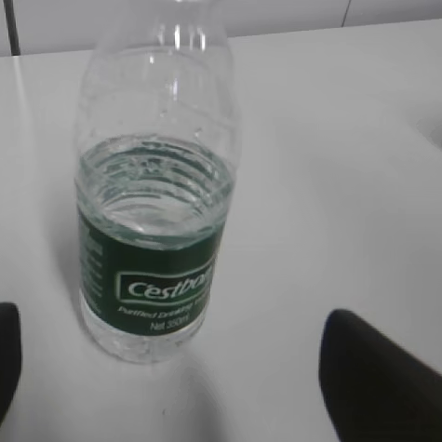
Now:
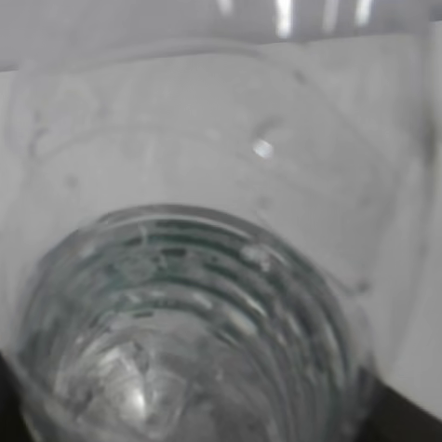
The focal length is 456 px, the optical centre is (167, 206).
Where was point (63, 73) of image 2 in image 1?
[87, 56]
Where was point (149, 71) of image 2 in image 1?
[156, 56]
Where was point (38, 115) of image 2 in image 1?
[67, 89]
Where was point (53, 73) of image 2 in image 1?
[78, 56]
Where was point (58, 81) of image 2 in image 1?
[82, 62]
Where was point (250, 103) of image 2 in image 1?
[236, 85]
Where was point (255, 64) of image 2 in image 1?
[245, 53]
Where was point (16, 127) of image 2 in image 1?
[50, 97]
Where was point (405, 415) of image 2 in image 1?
on the gripper
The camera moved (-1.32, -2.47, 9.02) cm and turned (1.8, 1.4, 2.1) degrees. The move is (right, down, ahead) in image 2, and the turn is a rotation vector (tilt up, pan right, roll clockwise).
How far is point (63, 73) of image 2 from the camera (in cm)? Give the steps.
In image 1: (87, 56)
Lens distortion: small
Corrected for the turn = (87, 56) rotated by (-1.8, -1.4, -2.1) degrees = (71, 74)
Shift in x = 71 - 63 = 8 px, too small to triangulate
Estimated depth ≈ 36.6 cm
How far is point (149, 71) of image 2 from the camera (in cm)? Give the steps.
In image 1: (156, 56)
Lens distortion: small
Corrected for the turn = (156, 56) rotated by (-1.8, -1.4, -2.1) degrees = (140, 72)
Shift in x = 140 - 149 = -9 px, too small to triangulate
Estimated depth ≈ 38.2 cm
